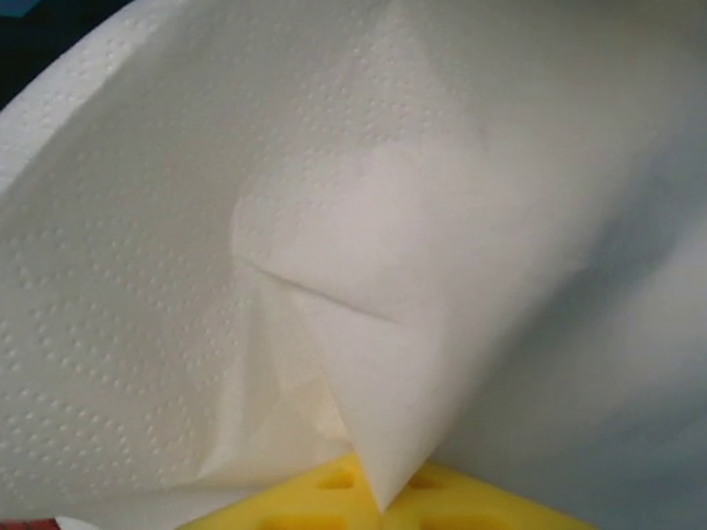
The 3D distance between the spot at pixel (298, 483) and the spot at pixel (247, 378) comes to 2 cm.
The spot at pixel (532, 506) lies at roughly 7 cm from the camera.
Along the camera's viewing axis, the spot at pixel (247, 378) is 9 cm out.
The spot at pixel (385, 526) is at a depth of 7 cm.
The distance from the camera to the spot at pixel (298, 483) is 8 cm.
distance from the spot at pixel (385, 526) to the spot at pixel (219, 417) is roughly 3 cm
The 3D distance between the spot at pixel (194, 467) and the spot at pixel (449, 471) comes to 4 cm.
